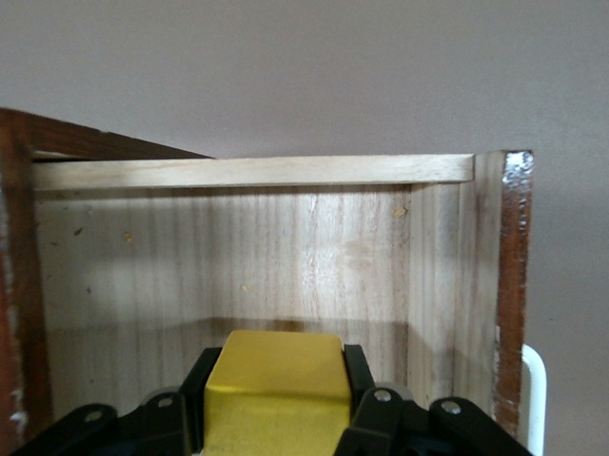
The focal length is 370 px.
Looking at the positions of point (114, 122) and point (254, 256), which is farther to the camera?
point (114, 122)

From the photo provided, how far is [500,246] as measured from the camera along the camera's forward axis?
11.7 centimetres

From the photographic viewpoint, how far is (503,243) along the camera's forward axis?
0.382 ft

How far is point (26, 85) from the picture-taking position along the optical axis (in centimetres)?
30.4

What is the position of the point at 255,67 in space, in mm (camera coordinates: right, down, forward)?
(-40, -127, 288)

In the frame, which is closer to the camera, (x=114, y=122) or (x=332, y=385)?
(x=332, y=385)

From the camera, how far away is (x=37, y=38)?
30.0 cm

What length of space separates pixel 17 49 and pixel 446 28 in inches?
13.59

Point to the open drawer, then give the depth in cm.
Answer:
(238, 256), 18.5 cm

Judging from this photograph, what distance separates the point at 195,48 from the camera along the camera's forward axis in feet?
0.95

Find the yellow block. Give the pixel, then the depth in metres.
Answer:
(277, 388), 0.121 metres

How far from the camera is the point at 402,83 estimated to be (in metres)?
0.28

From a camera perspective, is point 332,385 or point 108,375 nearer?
point 332,385

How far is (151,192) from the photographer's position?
7.04 inches

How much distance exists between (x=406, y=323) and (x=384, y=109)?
0.557 feet

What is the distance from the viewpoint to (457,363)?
0.15m

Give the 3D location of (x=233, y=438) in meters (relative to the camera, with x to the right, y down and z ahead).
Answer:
(-0.024, 0.068, 0.119)

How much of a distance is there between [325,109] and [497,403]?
22.9cm

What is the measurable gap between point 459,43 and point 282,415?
28.3 cm
